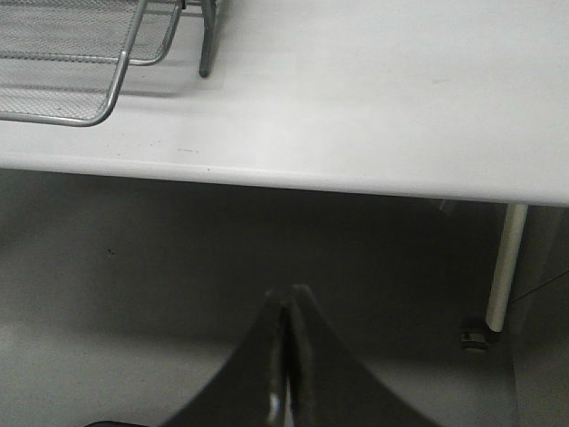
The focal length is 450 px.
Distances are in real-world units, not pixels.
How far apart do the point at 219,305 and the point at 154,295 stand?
6.71 inches

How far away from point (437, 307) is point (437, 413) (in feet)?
0.766

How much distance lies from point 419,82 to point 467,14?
11.7 cm

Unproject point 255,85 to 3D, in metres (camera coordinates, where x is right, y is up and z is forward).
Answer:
(-0.030, 0.134, 0.465)

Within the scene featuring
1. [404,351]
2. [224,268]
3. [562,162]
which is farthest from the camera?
[224,268]

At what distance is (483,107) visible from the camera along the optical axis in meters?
0.446

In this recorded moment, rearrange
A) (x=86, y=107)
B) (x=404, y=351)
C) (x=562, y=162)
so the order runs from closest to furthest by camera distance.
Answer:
(x=562, y=162) → (x=86, y=107) → (x=404, y=351)

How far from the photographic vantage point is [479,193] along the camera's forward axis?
1.352ft

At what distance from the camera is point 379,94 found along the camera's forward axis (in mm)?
456

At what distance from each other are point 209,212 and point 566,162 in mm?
928

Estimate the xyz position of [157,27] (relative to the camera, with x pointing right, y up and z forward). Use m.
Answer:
(-0.138, 0.201, 0.480)

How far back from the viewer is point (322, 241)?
3.859 feet

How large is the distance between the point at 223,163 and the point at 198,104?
7.6cm

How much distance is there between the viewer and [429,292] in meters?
1.110

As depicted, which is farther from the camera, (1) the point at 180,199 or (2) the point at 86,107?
(1) the point at 180,199

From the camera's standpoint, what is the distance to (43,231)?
1222 mm

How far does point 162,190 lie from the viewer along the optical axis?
1.248 meters

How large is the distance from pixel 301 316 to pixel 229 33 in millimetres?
463

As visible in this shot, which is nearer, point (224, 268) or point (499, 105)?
point (499, 105)

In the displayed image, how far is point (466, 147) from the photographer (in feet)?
1.403

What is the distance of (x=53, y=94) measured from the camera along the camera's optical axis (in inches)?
18.34

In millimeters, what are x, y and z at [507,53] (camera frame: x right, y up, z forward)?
(237, 170, 475)
